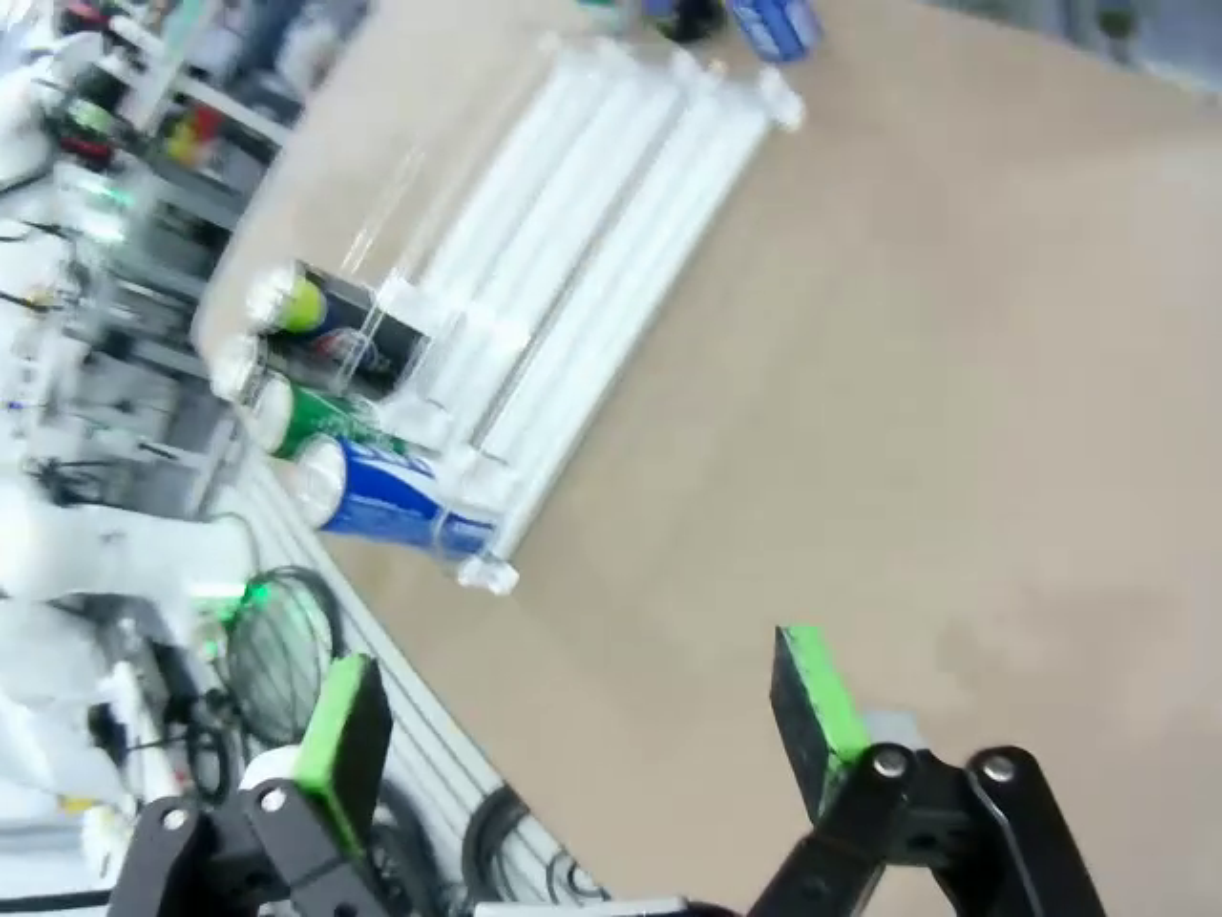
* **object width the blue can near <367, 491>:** 50 millimeters
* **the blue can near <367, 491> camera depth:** 359 millimeters
